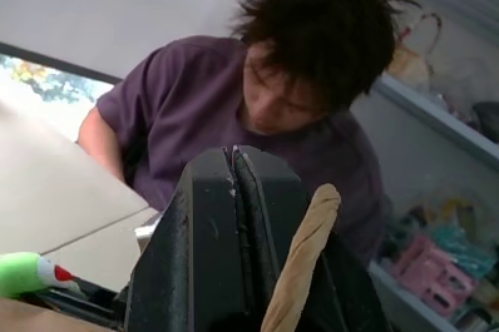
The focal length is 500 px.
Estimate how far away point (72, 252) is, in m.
0.468
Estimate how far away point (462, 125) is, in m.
1.369
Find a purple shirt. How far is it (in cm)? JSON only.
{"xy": [178, 100], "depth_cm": 92.6}
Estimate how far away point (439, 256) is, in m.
1.401
